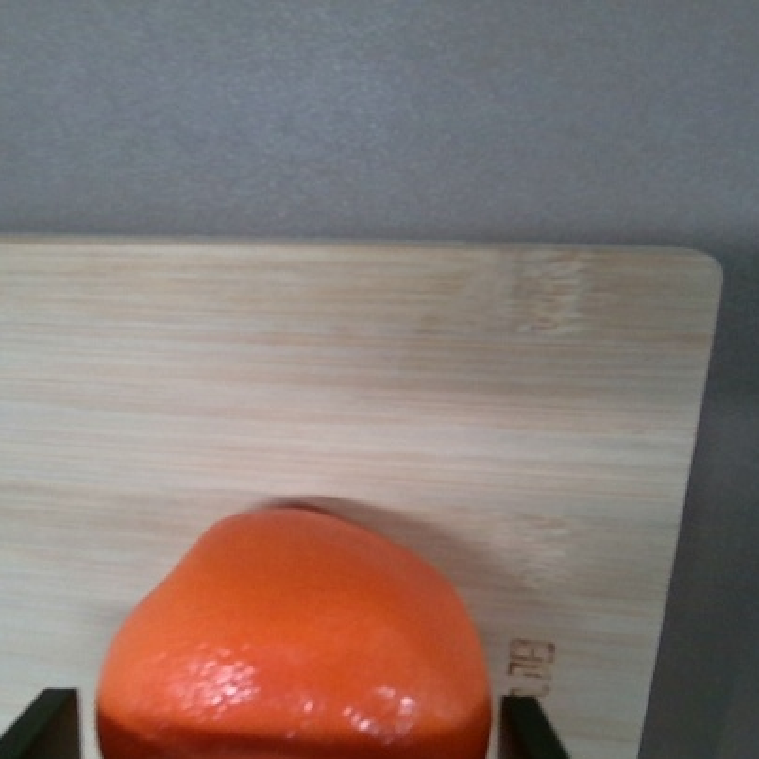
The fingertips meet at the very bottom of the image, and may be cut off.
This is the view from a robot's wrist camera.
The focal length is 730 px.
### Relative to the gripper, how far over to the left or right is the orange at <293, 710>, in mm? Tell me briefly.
For the orange at <293, 710>: 4 millimetres right.

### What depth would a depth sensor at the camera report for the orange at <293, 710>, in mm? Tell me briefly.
Approximately 117 millimetres.

